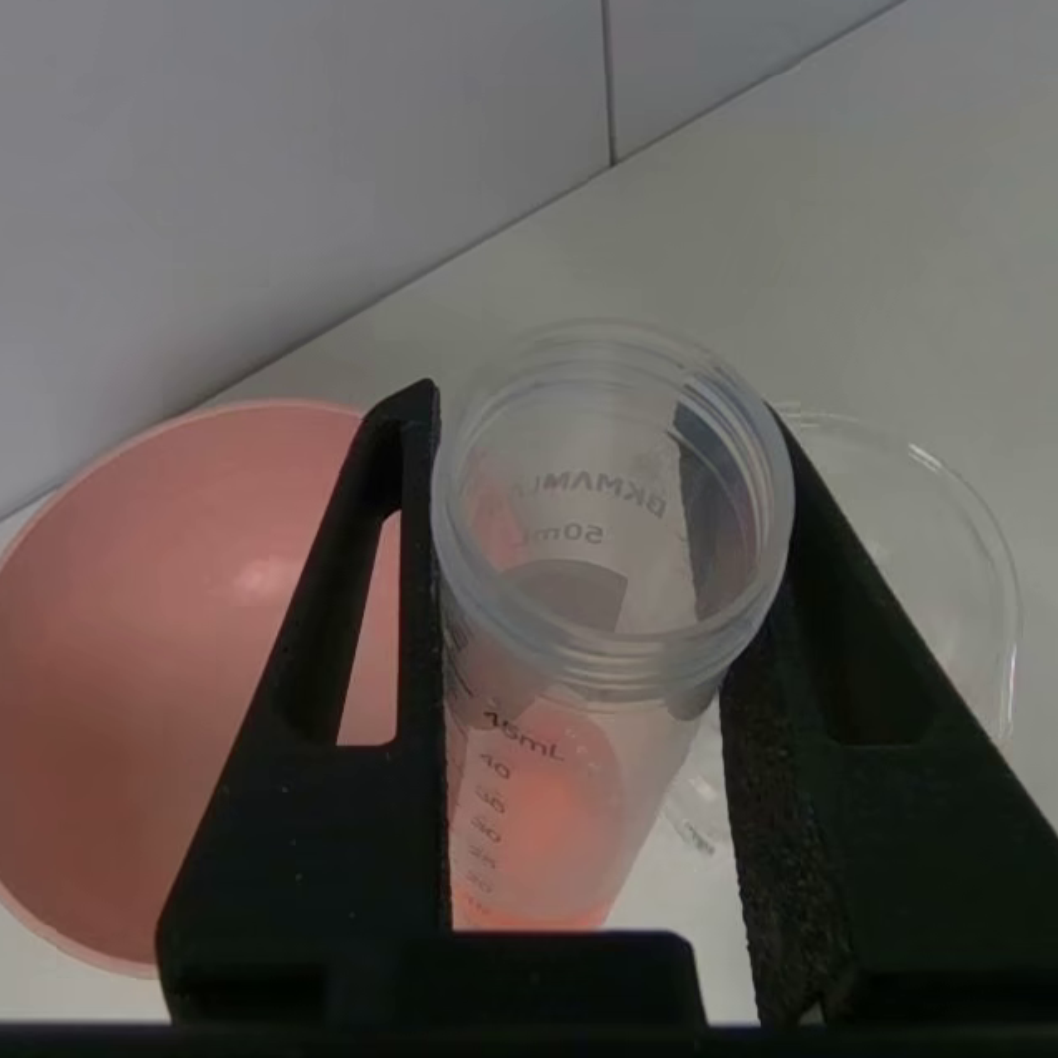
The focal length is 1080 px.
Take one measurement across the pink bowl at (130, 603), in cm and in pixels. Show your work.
Real span ≈ 13.6 cm
Opposite edges: (15, 914), (205, 410)
Span in pixels = √((205 − 15)² + (914 − 410)²) = 539 px
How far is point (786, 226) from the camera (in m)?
0.409
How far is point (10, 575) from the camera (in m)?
0.289
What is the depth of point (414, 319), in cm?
41.0
